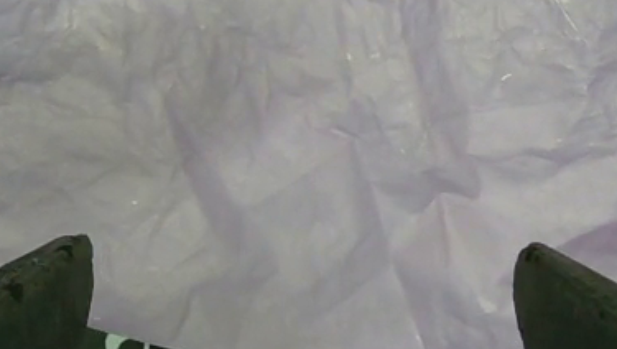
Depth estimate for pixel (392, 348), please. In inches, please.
Approx. 12.0 in
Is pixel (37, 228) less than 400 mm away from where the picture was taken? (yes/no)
Yes
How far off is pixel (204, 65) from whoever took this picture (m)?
Approx. 0.265 m
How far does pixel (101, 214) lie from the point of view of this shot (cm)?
Approx. 27.1 cm
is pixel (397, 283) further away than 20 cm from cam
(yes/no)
Yes
